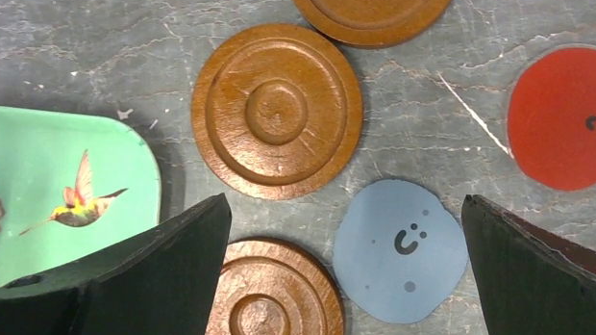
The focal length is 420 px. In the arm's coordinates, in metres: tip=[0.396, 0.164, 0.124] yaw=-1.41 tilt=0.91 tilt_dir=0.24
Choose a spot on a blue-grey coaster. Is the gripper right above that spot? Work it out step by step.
Blue-grey coaster: pixel (400, 245)
Spot straight below the gripper: (363, 186)
Error right in the picture ≈ 0.022 m
Error up in the picture ≈ -0.037 m
Picture right, in the arm's axes = (cos(yaw), sin(yaw)) = (cos(-1.41), sin(-1.41)) = (0.160, -0.987)
Picture up, in the arm's axes = (-sin(yaw), cos(yaw)) = (0.987, 0.160)
Move = error right × picture right + error up × picture up = 0.022 × (0.160, -0.987) + (-0.037) × (0.987, 0.160) = (-0.033, -0.028) m
Target = tip + move = (0.396, 0.164) + (-0.033, -0.028) = (0.363, 0.136) m
Distance to move = √((-0.033)² + (-0.028)²) = 0.043 m
Lined up (within 0.02 m)? 0.043 ≥ 0.02, so no
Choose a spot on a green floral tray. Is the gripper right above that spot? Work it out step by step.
Green floral tray: pixel (55, 179)
Spot straight below the gripper: (363, 186)
Error right in the picture ≈ -0.212 m
Error up in the picture ≈ 0.003 m
Picture right, in the arm's axes = (cos(yaw), sin(yaw)) = (cos(-1.41), sin(-1.41)) = (0.160, -0.987)
Picture up, in the arm's axes = (-sin(yaw), cos(yaw)) = (0.987, 0.160)
Move = error right × picture right + error up × picture up = -0.212 × (0.160, -0.987) + 0.003 × (0.987, 0.160) = (-0.031, 0.210) m
Target = tip + move = (0.396, 0.164) + (-0.031, 0.210) = (0.365, 0.374) m
Distance to move = √((-0.031)² + 0.210²) = 0.212 m
Lined up (within 0.02 m)? 0.212 ≥ 0.02, so no
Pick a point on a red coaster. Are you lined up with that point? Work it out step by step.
Red coaster: pixel (579, 99)
Spot straight below the gripper: (363, 186)
Error right in the picture ≈ 0.129 m
Error up in the picture ≈ 0.052 m
Picture right, in the arm's axes = (cos(yaw), sin(yaw)) = (cos(-1.41), sin(-1.41)) = (0.160, -0.987)
Picture up, in the arm's axes = (-sin(yaw), cos(yaw)) = (0.987, 0.160)
Move = error right × picture right + error up × picture up = 0.129 × (0.160, -0.987) + 0.052 × (0.987, 0.160) = (0.072, -0.119) m
Target = tip + move = (0.396, 0.164) + (0.072, -0.119) = (0.468, 0.045) m
Distance to move = √(0.072² + (-0.119)²) = 0.139 m
Lined up (within 0.02 m)? 0.139 ≥ 0.02, so no
